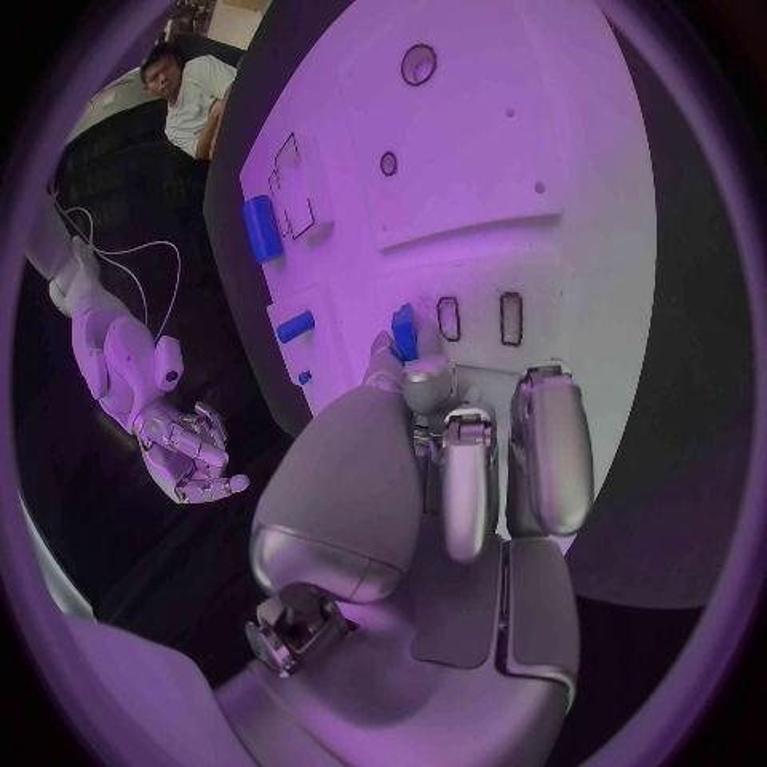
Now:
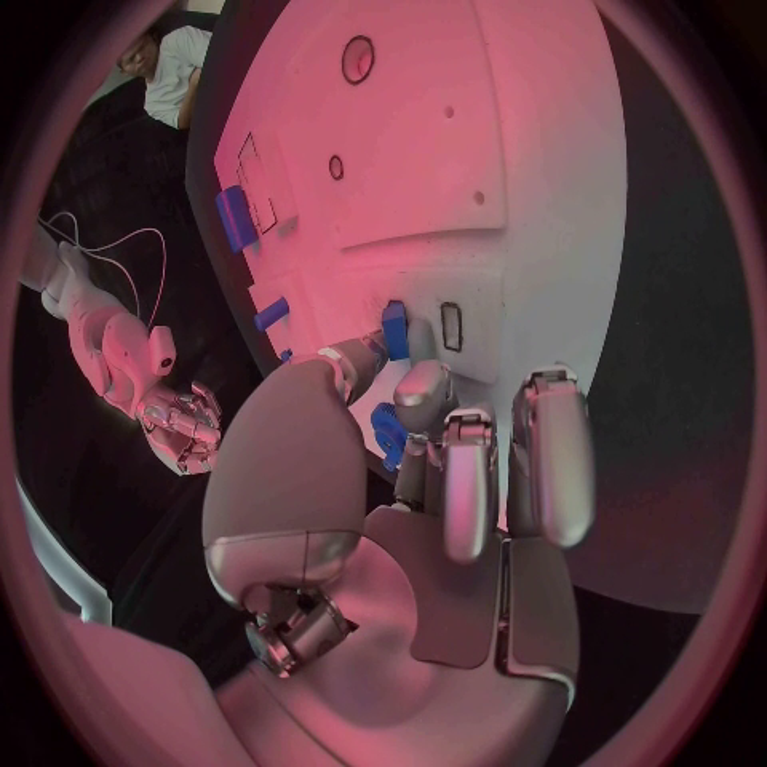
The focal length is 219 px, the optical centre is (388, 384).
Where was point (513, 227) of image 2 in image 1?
[568, 216]
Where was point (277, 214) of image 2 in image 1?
[315, 216]
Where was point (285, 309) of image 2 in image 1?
[309, 323]
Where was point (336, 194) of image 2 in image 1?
[386, 190]
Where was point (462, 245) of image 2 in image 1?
[520, 236]
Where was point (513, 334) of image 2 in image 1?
[571, 322]
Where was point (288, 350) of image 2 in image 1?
[307, 372]
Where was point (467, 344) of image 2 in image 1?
[527, 336]
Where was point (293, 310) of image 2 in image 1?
[318, 325]
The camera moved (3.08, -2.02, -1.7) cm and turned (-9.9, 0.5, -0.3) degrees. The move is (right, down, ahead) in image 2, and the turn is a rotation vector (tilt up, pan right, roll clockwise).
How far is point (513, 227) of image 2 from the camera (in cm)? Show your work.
Match in image 1: (568, 216)
Lens distortion: too large to triangulate
Depth by eye ≈ 7.6 cm
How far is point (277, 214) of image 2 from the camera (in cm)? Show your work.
Match in image 1: (315, 216)
Lens distortion: too large to triangulate
Depth by eye ≈ 14.0 cm
